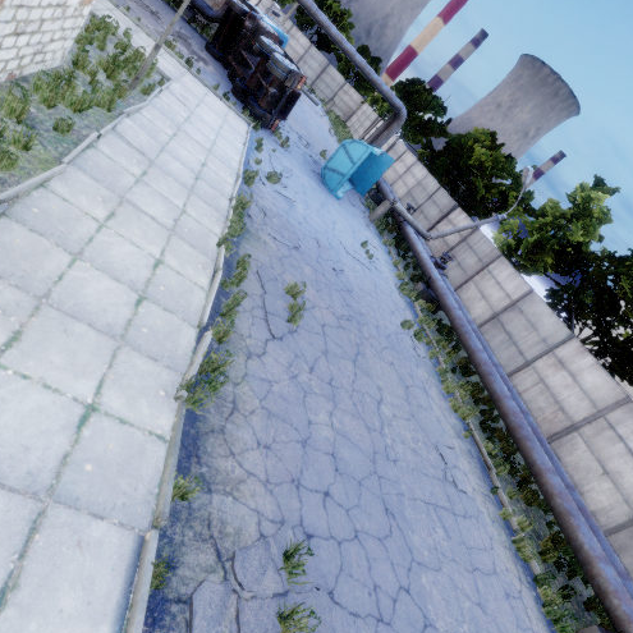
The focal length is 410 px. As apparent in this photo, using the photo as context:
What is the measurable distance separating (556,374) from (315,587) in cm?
1346

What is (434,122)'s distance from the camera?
1682 inches

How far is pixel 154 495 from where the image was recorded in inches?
170

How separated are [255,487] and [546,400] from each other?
1328 cm

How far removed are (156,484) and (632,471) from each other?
13.6m

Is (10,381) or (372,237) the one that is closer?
(10,381)

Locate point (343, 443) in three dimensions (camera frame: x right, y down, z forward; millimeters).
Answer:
(452, 2169, 7398)

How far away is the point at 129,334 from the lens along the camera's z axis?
5.30 metres

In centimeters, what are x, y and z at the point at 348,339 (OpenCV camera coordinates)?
(77, 53, 1026)

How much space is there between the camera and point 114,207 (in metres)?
6.62

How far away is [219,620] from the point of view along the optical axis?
4101 millimetres

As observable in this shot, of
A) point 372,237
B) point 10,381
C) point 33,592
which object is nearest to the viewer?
point 33,592

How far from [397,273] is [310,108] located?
2500 centimetres

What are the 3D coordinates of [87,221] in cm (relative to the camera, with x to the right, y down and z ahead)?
(-348, -145, 595)

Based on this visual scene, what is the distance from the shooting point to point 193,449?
197 inches

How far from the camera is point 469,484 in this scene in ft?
33.5

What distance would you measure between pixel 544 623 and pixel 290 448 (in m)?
6.63

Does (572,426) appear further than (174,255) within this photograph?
Yes

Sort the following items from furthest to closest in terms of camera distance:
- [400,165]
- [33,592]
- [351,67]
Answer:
[351,67] → [400,165] → [33,592]

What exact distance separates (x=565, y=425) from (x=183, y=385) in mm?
13783

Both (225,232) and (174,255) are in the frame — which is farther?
(225,232)

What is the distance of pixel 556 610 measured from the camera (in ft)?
29.3

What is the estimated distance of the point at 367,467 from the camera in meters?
7.50
